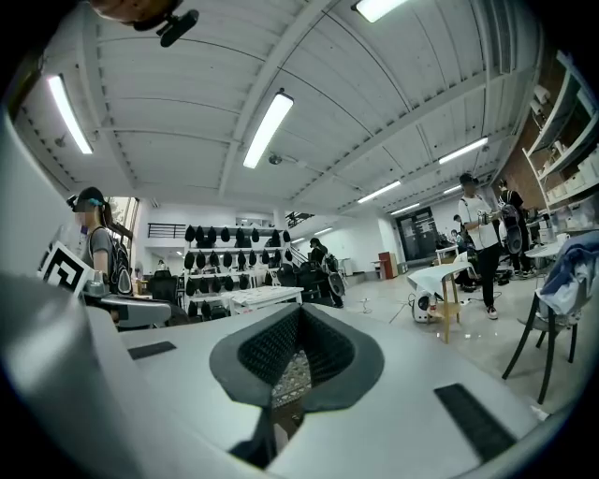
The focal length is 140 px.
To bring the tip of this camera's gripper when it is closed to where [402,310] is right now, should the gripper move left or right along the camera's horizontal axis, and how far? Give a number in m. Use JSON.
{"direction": "right", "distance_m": 1.708}

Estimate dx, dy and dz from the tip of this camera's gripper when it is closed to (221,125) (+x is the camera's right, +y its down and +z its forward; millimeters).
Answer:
(-1066, -1527, 1392)

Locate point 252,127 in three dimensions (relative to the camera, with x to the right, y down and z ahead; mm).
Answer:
(-674, -1490, 1652)

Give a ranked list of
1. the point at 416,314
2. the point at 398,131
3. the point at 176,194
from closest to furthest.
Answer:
the point at 416,314 < the point at 398,131 < the point at 176,194

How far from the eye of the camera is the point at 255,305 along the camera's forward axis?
42.09 inches

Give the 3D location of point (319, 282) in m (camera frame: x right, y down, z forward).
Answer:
(0.312, 0.781, 2.250)

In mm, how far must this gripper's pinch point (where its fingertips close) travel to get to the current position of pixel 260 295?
1308

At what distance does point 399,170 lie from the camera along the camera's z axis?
9.630 ft

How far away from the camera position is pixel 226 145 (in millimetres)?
1863

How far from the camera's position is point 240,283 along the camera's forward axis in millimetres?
2261

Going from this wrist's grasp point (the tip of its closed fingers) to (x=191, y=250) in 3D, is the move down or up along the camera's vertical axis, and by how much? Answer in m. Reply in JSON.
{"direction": "down", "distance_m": 0.203}

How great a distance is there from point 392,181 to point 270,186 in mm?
3275

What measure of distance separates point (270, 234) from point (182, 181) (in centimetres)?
227.7

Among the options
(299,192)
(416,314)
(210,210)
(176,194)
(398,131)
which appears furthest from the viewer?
(210,210)

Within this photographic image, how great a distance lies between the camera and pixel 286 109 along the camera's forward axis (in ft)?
3.871

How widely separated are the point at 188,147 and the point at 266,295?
2446 millimetres

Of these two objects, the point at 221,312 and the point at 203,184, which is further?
the point at 203,184

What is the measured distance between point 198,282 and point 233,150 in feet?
6.871

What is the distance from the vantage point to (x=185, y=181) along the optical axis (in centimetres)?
240.8

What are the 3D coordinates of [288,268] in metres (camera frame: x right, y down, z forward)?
(-0.184, 0.520, 2.158)

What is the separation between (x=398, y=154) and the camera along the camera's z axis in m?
2.381

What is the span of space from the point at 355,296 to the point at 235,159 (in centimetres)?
408.3

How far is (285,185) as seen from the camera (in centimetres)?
329.6

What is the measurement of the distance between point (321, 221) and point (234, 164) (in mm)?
3991

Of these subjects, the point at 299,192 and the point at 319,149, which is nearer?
the point at 319,149

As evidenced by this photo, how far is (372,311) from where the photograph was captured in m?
2.235

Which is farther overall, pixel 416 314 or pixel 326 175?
pixel 326 175
